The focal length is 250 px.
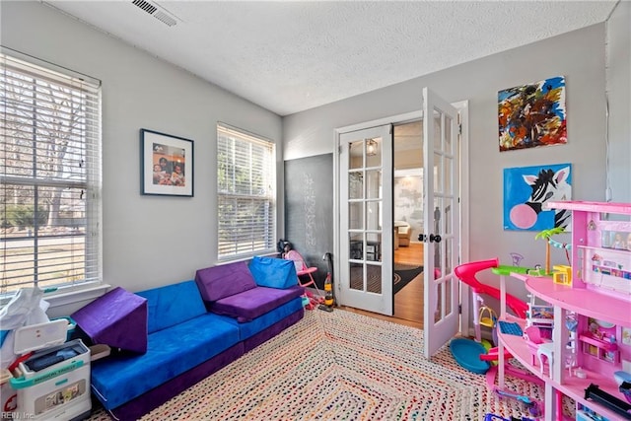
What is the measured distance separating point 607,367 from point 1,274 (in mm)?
3470

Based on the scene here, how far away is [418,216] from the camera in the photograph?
8.15m

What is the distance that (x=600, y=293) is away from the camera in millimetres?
1247

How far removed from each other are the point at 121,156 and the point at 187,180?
0.59 m

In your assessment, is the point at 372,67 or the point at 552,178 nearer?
the point at 552,178

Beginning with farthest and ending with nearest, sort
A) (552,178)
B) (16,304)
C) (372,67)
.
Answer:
(372,67)
(552,178)
(16,304)

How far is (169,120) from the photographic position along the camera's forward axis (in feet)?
8.10

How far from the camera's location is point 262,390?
5.84 feet

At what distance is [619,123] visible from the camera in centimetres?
182

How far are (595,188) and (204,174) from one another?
3.54 m

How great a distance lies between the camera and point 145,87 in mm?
2291

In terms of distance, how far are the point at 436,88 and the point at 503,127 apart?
0.78 metres

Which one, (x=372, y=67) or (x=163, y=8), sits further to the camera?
(x=372, y=67)

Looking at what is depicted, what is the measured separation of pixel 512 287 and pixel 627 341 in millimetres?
1227

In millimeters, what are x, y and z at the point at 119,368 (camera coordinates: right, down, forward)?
(-1219, 982, 1575)

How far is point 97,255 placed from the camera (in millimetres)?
2014

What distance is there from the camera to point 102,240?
6.62 ft

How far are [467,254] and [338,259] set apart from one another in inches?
59.1

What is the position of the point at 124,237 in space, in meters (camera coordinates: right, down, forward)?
(-1.62, 0.23, 2.15)

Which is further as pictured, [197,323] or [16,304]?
[197,323]

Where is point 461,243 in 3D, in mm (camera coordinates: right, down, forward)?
(1461, 325, 2523)

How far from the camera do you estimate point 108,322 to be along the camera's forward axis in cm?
164

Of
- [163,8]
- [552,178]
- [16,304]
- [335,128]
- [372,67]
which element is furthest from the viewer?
[335,128]
